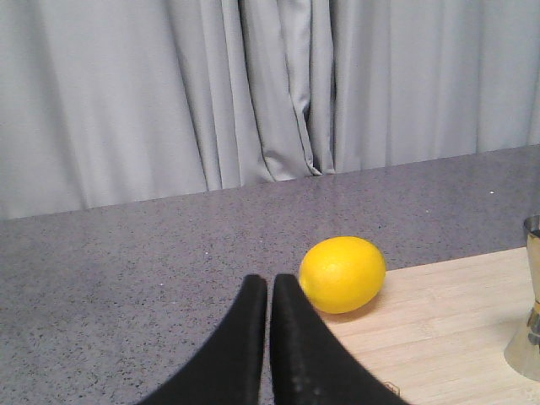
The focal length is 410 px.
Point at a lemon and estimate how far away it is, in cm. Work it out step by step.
Pixel: (343, 269)
Endpoints: (299, 275), (385, 275)
Span in pixels = 385 − 299 = 86 px
Real span ≈ 7.6 cm
Depth = focal length × real span ÷ span in pixels = 410 × 7.6 ÷ 86 = 36.2 cm
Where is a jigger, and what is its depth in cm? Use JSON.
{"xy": [521, 352], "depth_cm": 32.9}
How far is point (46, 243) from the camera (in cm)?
57.8
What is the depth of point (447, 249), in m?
0.507
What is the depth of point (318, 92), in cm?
67.9
